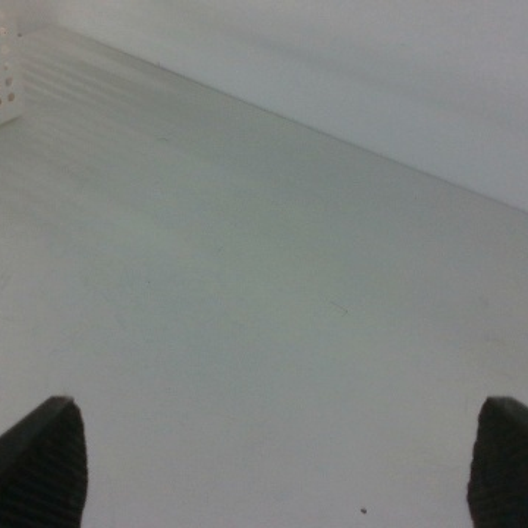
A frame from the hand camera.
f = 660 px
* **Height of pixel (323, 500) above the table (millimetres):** 0
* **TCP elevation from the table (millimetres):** 240
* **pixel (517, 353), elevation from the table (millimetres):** 0
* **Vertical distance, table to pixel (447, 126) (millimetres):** 48
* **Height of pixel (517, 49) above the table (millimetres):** 129
